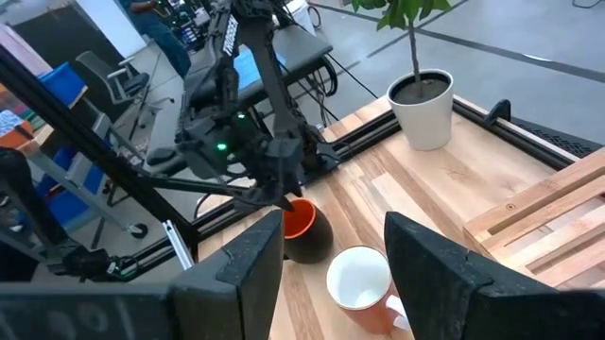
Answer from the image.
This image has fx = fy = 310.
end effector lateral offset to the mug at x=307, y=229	left: 0.9 cm
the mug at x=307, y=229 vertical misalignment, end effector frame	down: 22.6 cm
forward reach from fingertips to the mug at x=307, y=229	36.8 cm
